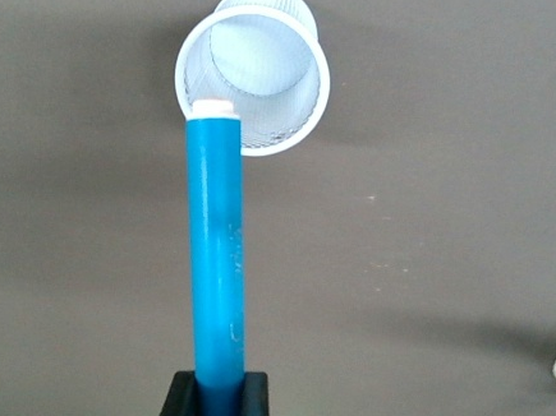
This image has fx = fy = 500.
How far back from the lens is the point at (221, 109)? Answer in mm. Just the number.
132
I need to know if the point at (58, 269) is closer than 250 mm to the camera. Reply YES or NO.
NO.
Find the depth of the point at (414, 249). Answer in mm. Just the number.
466
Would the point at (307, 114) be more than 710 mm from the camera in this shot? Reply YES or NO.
NO.
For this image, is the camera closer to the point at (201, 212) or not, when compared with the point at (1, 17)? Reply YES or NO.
YES.
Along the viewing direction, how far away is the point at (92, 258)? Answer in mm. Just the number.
493
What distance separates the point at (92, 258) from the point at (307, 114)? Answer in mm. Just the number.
296
